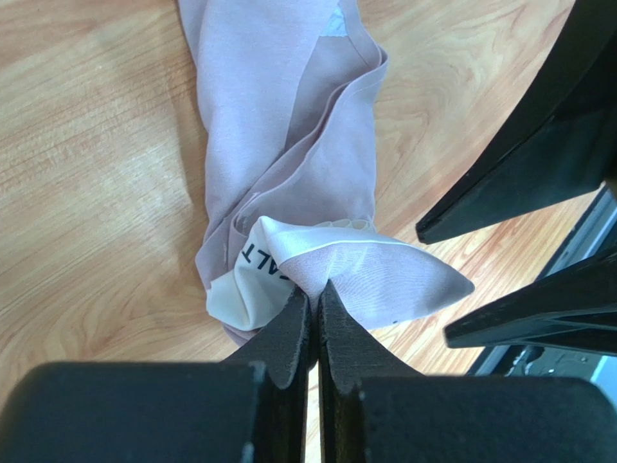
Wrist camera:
**What depth would a depth sensor at the camera report for the spot at pixel (598, 338) in cm?**
around 14.4 centimeters

**What depth would a depth sensor at the camera report for the spot at pixel (218, 251) in cm?**
around 15.5 centimeters

**What depth would a depth sensor at the camera report for the spot at pixel (539, 305) in cm?**
around 12.7 centimeters

**What depth would a depth sensor at the camera report for the spot at pixel (351, 157) in cm?**
around 18.8 centimeters

**What depth would a depth sensor at the camera report for the spot at pixel (180, 307) in cm?**
around 15.9 centimeters

